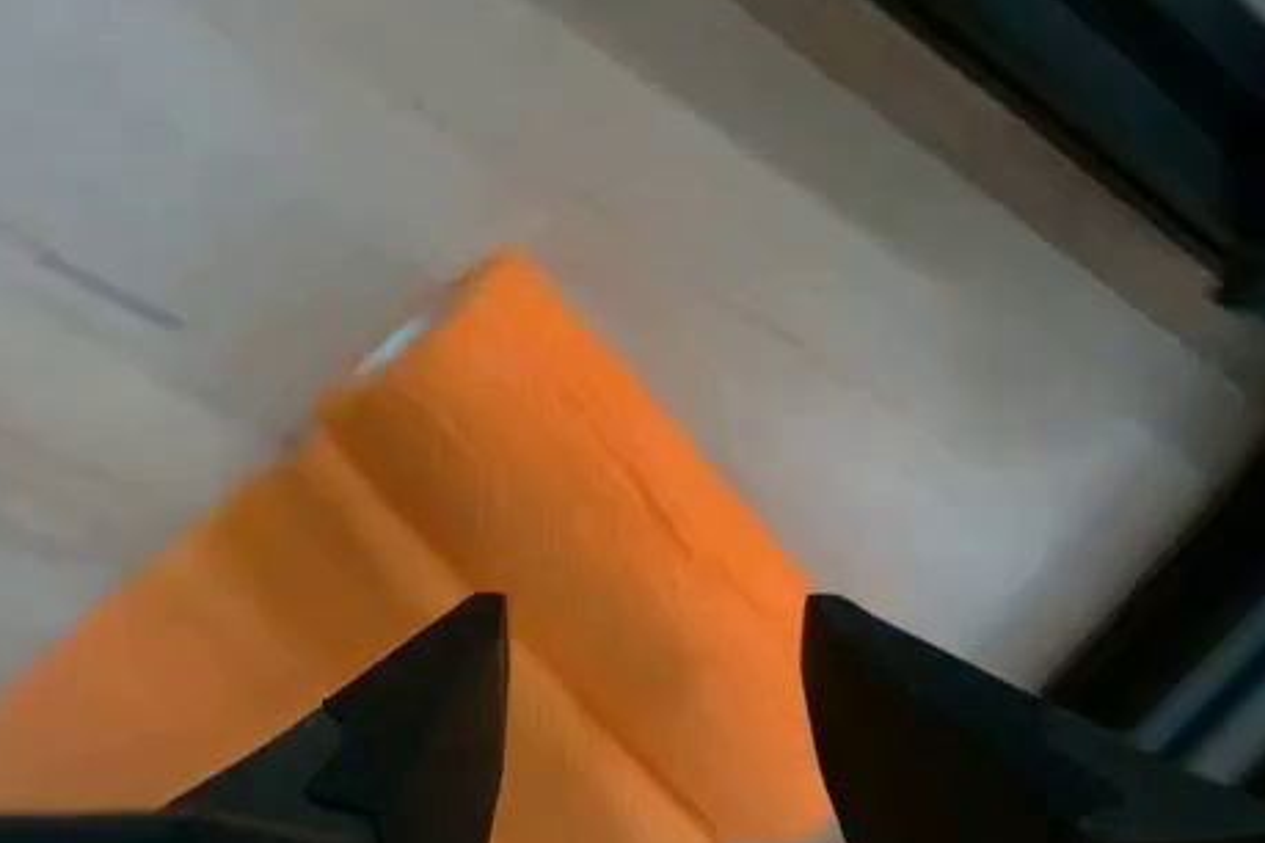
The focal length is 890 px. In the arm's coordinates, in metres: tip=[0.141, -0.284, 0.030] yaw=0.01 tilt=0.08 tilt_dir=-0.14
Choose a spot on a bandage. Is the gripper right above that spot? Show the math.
Bandage: at (563, 574)
Where the gripper would land: (634, 549)
Gap right in the image ≈ -0.010 m
Gap up in the image ≈ -0.003 m
Image right, in the arm's axes = (cos(yaw), sin(yaw)) = (cos(0.01), sin(0.01)) = (1.000, 0.010)
Image up, in the arm's axes = (-sin(yaw), cos(yaw)) = (-0.010, 1.000)
Move = gap right × image right + gap up × image up = -0.010 × (1.000, 0.010) + (-0.003) × (-0.010, 1.000) = (-0.010, -0.003) m
New position = tip + move = (0.141, -0.284) + (-0.010, -0.003) = (0.131, -0.287) m
Distance to move = √((-0.010)² + (-0.003)²) = 0.010 m
Lined up (within 0.02 m)? 0.010 < 0.02, so yes
